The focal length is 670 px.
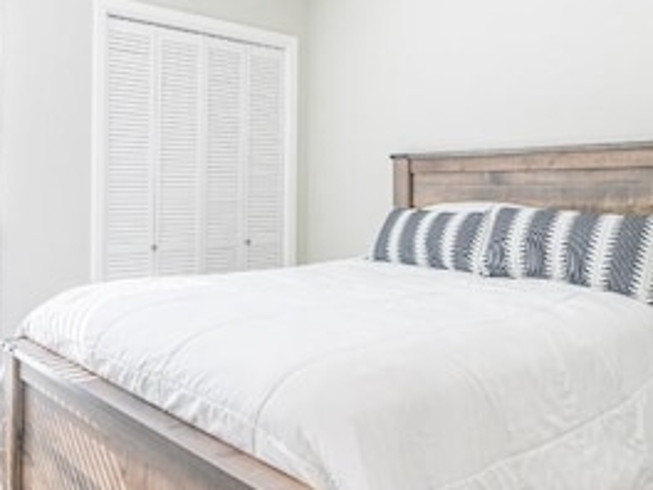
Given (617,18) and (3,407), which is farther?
(617,18)

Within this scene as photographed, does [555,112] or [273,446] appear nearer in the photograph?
[273,446]

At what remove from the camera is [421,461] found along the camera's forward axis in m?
1.35

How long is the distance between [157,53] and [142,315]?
2.17m

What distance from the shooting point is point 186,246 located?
12.6 feet

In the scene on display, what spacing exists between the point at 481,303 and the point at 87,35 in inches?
92.7

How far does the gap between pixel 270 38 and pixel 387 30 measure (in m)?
0.74

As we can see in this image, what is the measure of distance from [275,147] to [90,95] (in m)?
1.38

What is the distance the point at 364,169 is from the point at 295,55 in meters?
0.91

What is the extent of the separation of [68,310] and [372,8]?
281 cm

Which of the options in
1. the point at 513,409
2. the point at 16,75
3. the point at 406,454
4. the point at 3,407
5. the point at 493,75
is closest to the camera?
the point at 406,454

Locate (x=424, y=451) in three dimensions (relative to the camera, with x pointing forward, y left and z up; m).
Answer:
(1.37, -0.17, -0.39)

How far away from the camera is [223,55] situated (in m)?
3.92

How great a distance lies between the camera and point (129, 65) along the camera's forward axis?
11.3ft

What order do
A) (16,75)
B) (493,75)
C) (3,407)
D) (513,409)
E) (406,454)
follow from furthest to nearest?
(493,75) > (16,75) > (3,407) > (513,409) > (406,454)

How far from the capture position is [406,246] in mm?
3121

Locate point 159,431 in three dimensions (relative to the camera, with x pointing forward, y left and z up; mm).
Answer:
(1496, 382, -414)

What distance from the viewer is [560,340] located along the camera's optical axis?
1901 mm

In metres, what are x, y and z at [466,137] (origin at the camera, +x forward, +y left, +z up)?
(3.64, -0.71, 0.58)

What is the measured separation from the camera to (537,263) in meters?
2.69

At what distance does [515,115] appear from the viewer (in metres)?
3.44

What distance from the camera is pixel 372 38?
4058 millimetres
